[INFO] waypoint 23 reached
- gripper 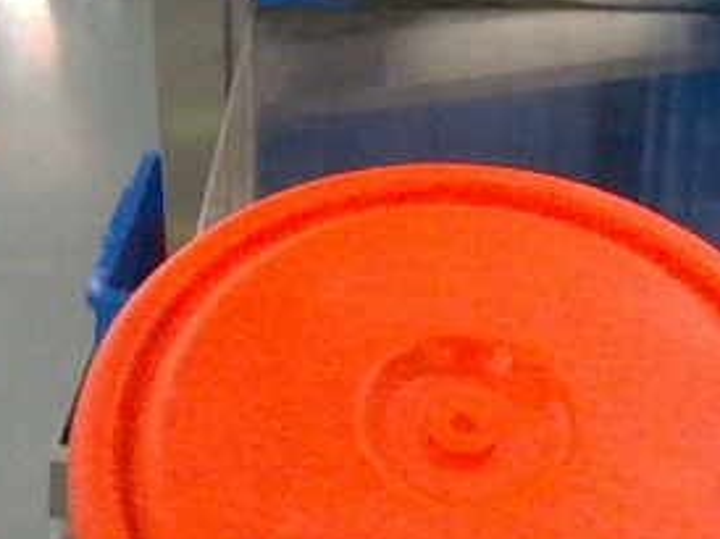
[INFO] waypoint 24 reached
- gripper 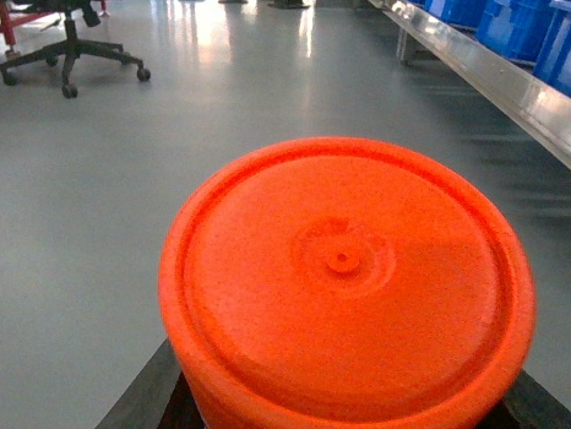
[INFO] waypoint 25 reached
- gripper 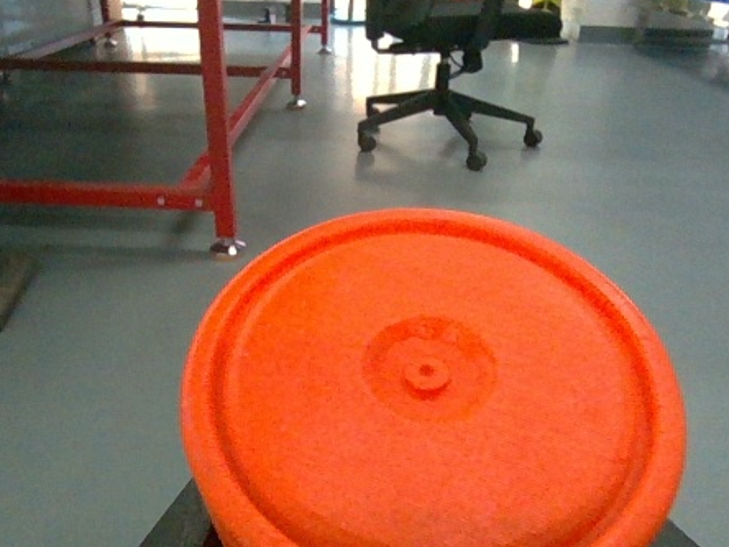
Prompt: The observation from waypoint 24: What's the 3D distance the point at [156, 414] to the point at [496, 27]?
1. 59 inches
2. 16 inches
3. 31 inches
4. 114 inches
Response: 1

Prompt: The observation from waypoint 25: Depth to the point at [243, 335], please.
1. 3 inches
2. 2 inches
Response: 1

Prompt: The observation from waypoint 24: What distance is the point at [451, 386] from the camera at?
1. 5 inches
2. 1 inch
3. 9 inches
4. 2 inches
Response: 4

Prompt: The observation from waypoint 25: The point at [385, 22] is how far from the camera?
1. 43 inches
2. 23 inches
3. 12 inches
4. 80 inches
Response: 4

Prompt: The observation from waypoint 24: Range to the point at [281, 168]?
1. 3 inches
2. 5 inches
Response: 1

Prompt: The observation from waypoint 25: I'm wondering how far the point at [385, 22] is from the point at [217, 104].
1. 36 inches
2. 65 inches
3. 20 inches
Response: 1

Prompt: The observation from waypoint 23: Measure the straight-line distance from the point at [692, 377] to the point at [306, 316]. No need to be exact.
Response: 1 inch.

